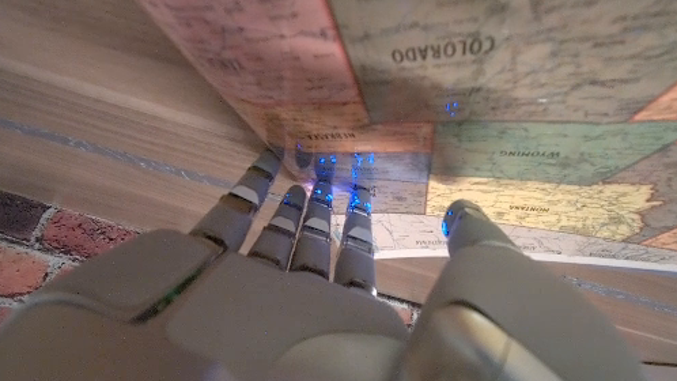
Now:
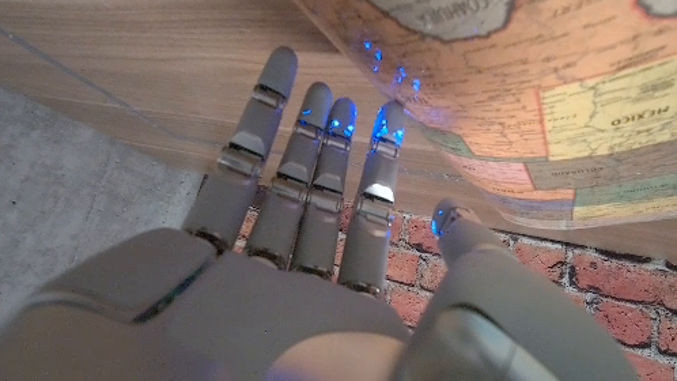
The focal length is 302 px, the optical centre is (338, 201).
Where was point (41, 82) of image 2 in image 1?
out of view
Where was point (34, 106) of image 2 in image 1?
out of view
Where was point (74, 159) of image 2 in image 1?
out of view
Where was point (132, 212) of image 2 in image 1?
out of view
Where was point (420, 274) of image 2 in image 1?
hidden
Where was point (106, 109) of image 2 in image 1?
out of view
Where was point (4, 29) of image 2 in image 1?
out of view
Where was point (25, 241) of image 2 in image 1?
out of view
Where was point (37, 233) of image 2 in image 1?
out of view
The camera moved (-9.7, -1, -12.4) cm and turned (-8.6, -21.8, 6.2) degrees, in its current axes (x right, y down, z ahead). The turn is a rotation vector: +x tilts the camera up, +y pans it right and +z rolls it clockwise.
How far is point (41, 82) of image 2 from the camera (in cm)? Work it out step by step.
Same point in image 1: out of view, so can't triangulate
Depth ≈ 39.1 cm
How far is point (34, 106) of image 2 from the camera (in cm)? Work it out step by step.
Same point in image 1: out of view, so can't triangulate
Depth ≈ 48.4 cm
